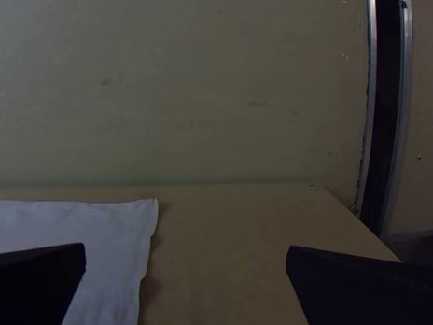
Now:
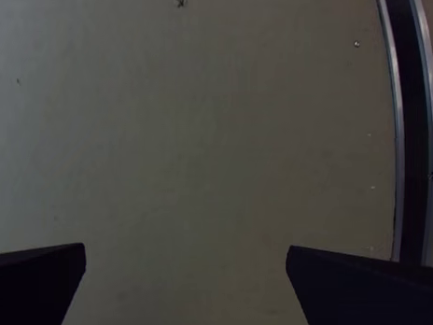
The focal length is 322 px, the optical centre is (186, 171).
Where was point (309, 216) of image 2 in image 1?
[283, 14]
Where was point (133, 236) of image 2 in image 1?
[121, 23]
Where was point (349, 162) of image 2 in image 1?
out of view
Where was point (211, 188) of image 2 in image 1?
out of view
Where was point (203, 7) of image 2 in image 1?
out of view
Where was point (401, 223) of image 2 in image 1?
[375, 42]
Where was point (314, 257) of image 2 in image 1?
on the gripper
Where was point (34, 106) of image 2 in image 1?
out of view
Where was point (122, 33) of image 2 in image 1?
out of view
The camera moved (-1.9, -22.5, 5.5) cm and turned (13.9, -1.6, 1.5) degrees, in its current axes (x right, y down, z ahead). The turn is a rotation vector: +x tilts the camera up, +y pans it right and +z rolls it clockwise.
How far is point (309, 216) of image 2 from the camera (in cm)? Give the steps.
In image 1: (283, 14)
Lens distortion: too large to triangulate
Depth ≈ 48.9 cm
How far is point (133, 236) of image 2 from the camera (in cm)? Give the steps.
In image 1: (121, 23)
Lens distortion: too large to triangulate
Depth ≈ 49.5 cm
